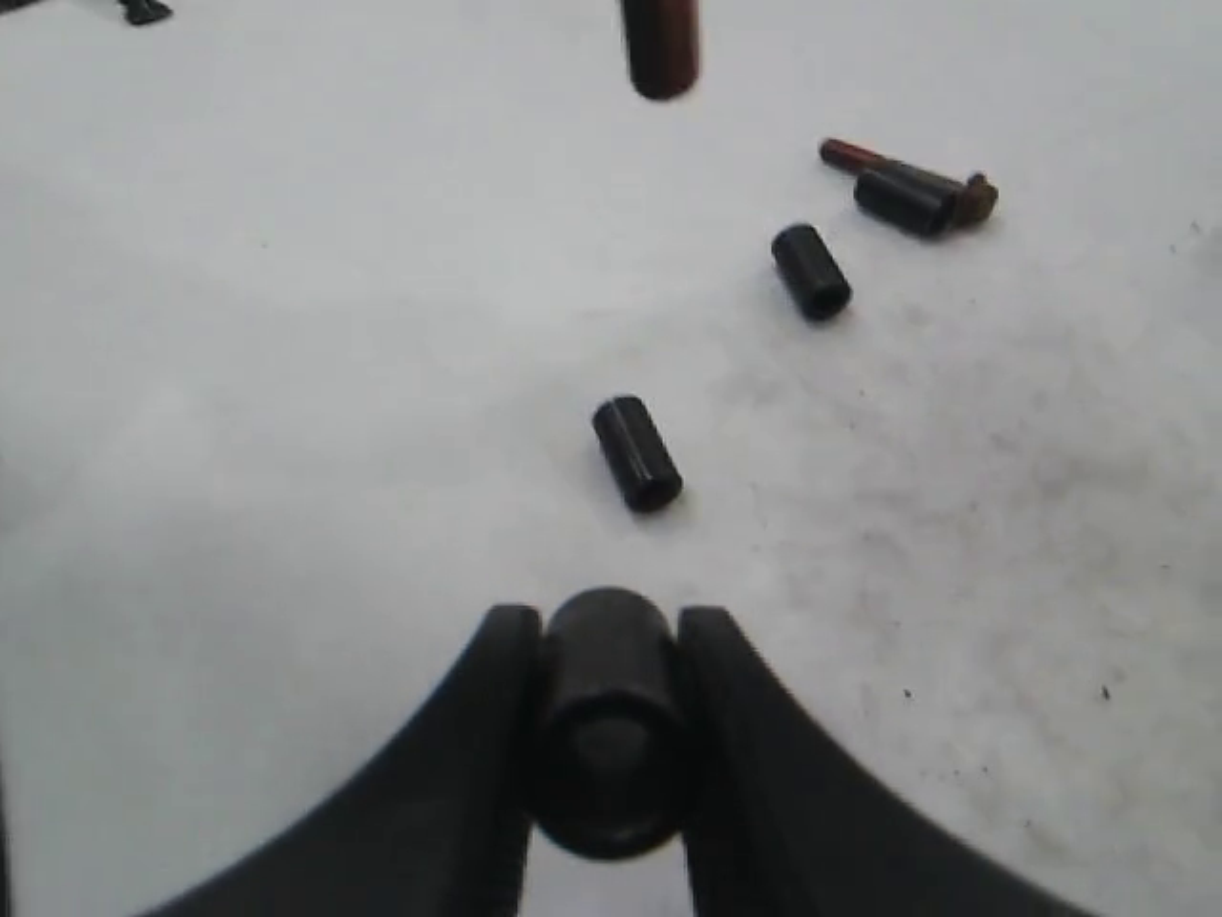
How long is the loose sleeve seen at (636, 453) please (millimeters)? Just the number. 39
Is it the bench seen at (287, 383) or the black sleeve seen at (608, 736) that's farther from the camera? bench
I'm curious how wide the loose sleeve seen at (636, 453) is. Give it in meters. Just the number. 0.018
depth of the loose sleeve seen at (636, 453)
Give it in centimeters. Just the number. 27.8
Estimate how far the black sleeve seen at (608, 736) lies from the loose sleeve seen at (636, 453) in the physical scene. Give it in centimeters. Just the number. 18.6
